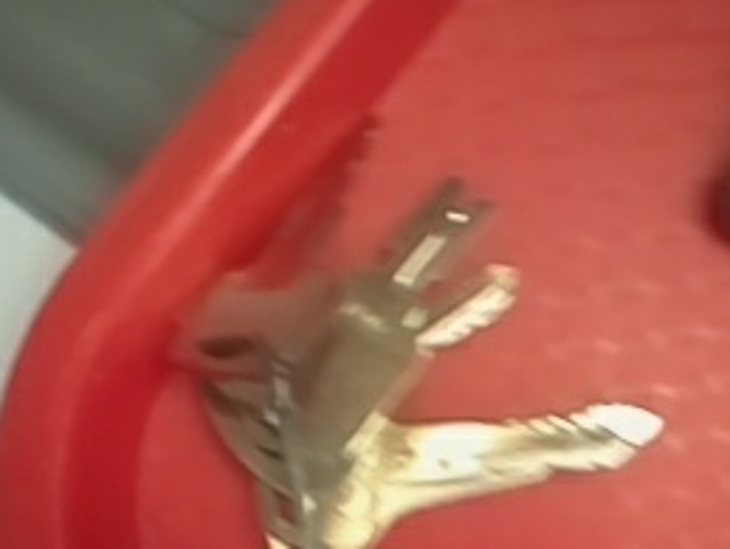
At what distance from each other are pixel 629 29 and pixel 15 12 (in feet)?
0.317

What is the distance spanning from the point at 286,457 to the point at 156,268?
31 mm

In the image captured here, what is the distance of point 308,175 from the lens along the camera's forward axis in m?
0.143

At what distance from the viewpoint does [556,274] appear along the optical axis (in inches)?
5.65

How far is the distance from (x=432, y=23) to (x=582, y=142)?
1.15 inches

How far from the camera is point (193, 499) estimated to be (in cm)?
13.6

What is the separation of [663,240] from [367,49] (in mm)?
53

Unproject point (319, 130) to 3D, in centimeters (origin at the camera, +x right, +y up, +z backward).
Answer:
(-0.7, 2.1, -14.1)

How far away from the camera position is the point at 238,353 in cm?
12.4

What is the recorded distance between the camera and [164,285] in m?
0.132

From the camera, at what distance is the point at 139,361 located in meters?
0.133

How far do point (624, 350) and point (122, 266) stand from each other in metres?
0.074

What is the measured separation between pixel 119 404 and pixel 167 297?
0.017 meters

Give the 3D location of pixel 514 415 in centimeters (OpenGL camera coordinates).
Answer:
(2.2, -2.1, -13.9)

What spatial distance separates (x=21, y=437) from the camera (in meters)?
0.124

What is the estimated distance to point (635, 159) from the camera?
0.484 feet

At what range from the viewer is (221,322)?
0.419ft

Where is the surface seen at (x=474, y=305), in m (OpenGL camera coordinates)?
(0.016, -0.004, -0.141)
